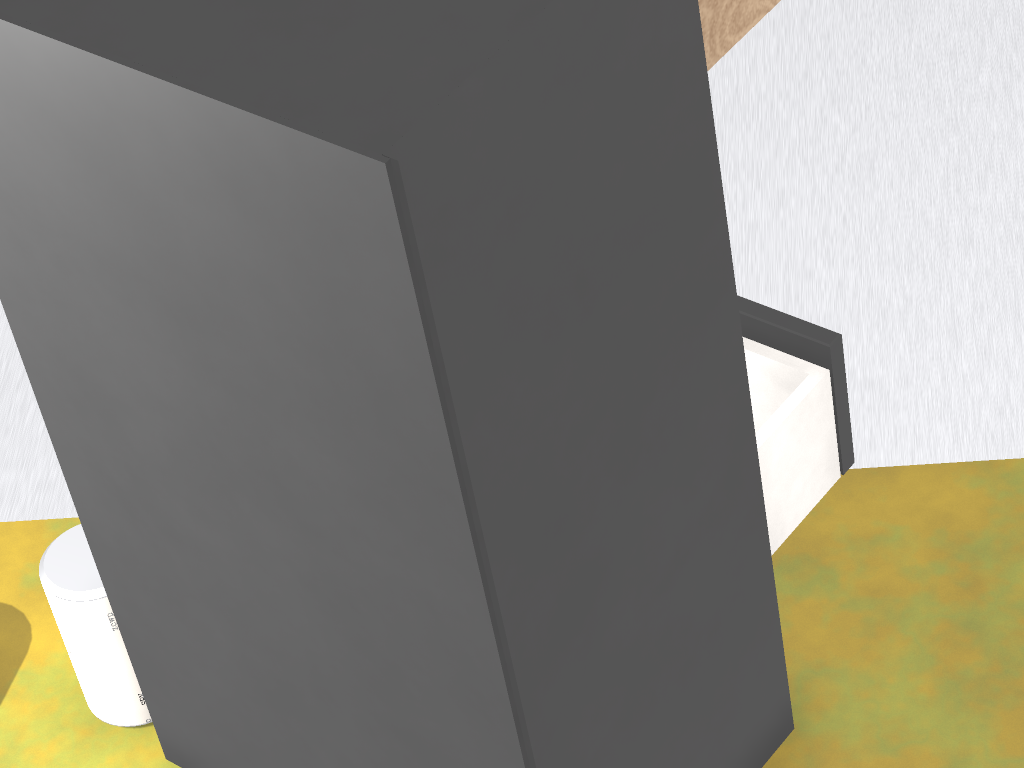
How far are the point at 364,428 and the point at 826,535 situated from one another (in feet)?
1.75

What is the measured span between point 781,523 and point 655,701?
144 mm

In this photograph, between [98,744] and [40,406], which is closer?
[40,406]

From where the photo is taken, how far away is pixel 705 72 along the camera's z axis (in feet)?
4.52

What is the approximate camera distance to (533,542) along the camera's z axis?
4.573 ft

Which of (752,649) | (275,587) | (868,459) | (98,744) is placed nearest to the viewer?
(275,587)

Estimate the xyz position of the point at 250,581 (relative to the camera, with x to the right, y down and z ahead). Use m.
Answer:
(-0.138, 0.104, 1.532)

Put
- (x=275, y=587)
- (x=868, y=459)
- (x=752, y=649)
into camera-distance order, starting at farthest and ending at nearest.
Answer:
(x=868, y=459) > (x=752, y=649) > (x=275, y=587)

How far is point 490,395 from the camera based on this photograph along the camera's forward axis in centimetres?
132.0

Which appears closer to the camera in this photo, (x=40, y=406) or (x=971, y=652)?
(x=40, y=406)

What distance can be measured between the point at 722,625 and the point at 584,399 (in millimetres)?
245

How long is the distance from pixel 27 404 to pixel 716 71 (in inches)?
35.46

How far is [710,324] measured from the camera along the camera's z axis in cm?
146.1

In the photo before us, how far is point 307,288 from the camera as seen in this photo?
4.290ft

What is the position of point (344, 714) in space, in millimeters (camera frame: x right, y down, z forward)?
(-90, 178, 1562)

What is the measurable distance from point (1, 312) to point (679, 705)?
186.9 centimetres

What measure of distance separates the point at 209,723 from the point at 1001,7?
201.1cm

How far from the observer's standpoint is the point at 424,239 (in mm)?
1238

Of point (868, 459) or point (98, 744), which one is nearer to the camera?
point (98, 744)

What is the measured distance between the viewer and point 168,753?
5.740 ft

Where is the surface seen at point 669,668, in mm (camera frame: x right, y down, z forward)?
(84, 152, 1550)

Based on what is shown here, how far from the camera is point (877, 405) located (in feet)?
9.75

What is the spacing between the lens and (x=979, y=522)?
1799mm
